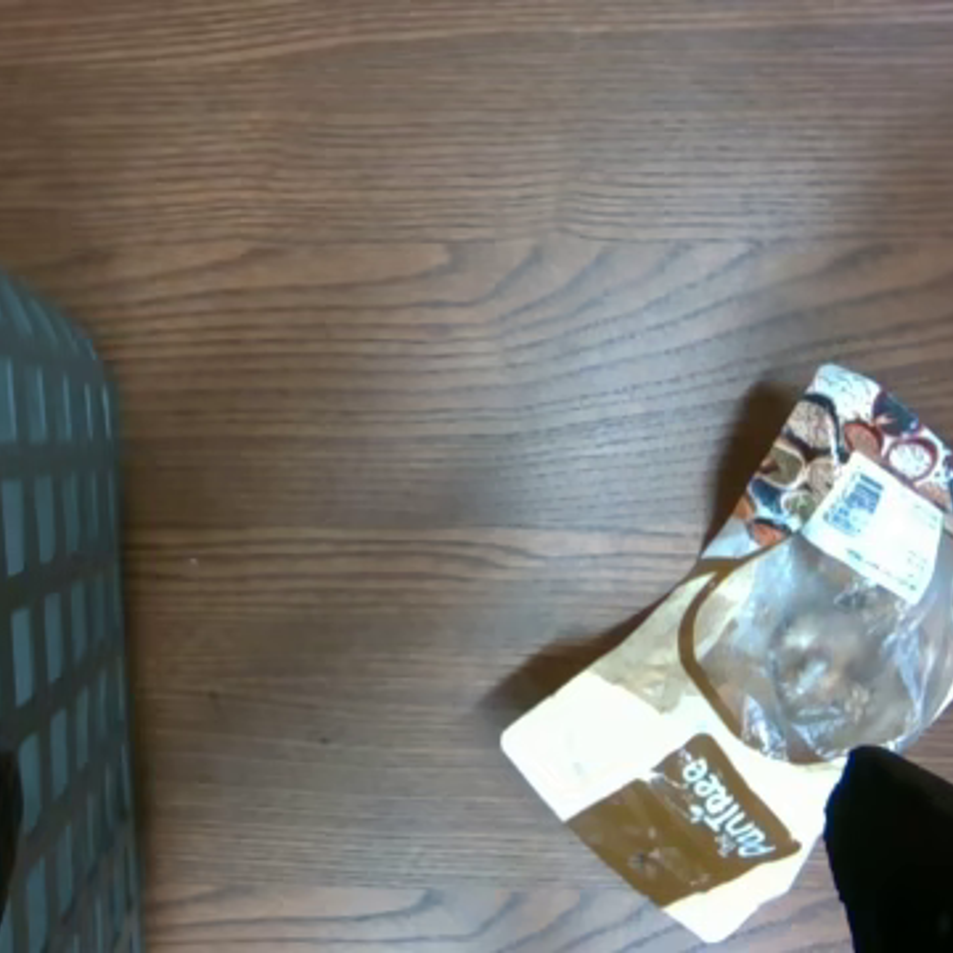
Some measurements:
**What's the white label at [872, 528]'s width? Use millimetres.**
Something like 48 mm.

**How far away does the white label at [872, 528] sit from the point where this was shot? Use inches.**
Maybe 12.5 in.

